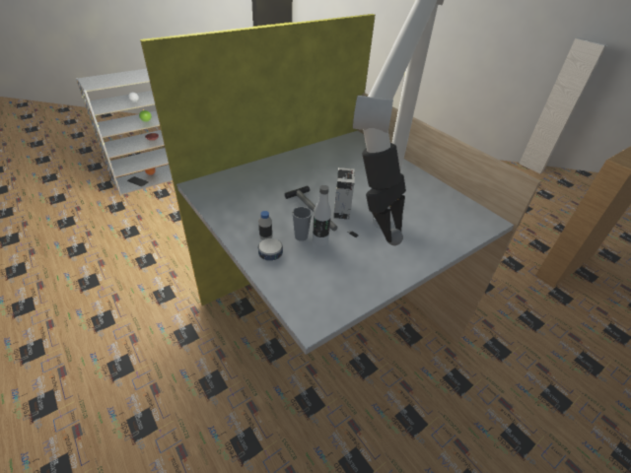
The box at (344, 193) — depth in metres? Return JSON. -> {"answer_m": 1.43}
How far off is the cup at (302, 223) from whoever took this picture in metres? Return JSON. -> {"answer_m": 1.34}
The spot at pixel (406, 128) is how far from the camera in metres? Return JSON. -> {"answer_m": 1.23}
